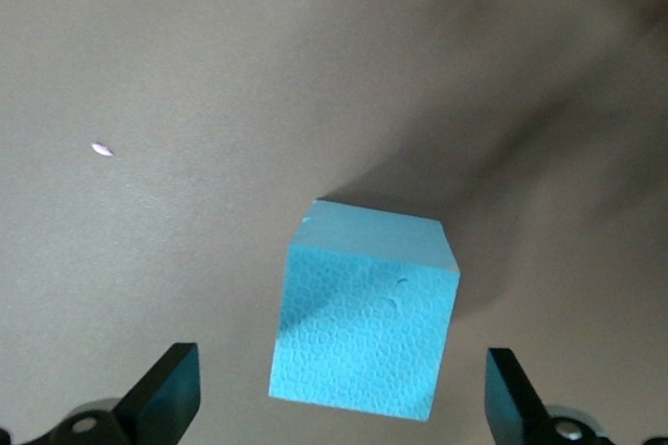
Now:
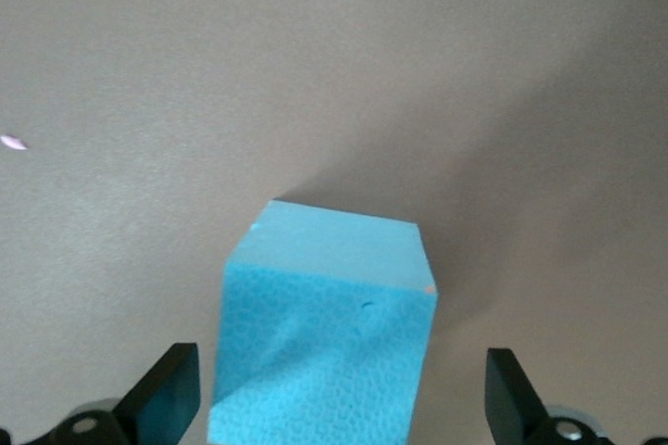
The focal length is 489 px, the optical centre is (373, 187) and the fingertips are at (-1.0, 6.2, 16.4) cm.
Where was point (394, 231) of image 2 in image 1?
[421, 226]
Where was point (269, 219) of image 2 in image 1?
[317, 214]
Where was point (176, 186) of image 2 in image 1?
[235, 187]
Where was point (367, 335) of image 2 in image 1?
[401, 306]
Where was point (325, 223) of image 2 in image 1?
[363, 218]
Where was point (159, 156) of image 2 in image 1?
[221, 161]
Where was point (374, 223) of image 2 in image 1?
[403, 219]
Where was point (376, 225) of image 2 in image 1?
[406, 221]
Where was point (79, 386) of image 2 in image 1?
[146, 361]
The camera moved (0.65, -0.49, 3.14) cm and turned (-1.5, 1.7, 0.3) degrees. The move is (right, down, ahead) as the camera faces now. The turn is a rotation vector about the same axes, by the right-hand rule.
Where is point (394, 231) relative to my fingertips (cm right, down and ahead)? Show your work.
In image 1: (421, 226)
Lens distortion: small
With the camera's turn undone = (421, 226) rotated by (1.5, -1.7, -0.3) degrees = (406, 213)
Disparity in y = 213 - 231 = -18 px
Pixels from centre = 213 - 187 = 26 px
Depth = (focal length × move down - pixels from centre × move ahead) / disparity = (489 × (-0.49) - 26 × 3.14) / (-18) = (-239.61 - 81.64) / (-18) = -321.25 / (-18) = 17.8 cm
Right of the camera = (x - centre x) × depth / focal length = (394 - 373) × 17.8 / 489 = 0.8 cm
Down from the camera = (y - centre y) × depth / focal length = (231 - 187) × 17.8 / 489 = 1.6 cm
From the fingertips = (right, down, depth) - fingertips = (0.8, 1.6, 17.8) - (-1.0, 6.2, 16.4) = (1.8, -4.6, 1.4) cm
Between the fingers? no
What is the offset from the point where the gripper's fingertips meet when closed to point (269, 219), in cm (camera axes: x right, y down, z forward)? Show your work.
In image 1: (317, 214)
Lens distortion: small
With the camera's turn undone = (317, 214) rotated by (1.5, -1.7, -0.3) degrees = (302, 202)
Disparity in x = 302 - 269 = 33 px
Pixels from centre = 302 - 373 = -71 px
Depth = (focal length × move right - pixels from centre × move ahead) / disparity = (489 × 0.65 - (-71) × 3.14) / 33 = (317.85 - (-222.94)) / 33 = 540.79 / 33 = 16.4 cm
Right of the camera = (x - centre x) × depth / focal length = (269 - 373) × 16.4 / 489 = -3.5 cm
Down from the camera = (y - centre y) × depth / focal length = (219 - 187) × 16.4 / 489 = 1.1 cm
From the fingertips = (right, down, depth) - fingertips = (-3.5, 1.1, 16.4) - (-1.0, 6.2, 16.4) = (-2.5, -5.1, 0.0) cm
Between the fingers? no
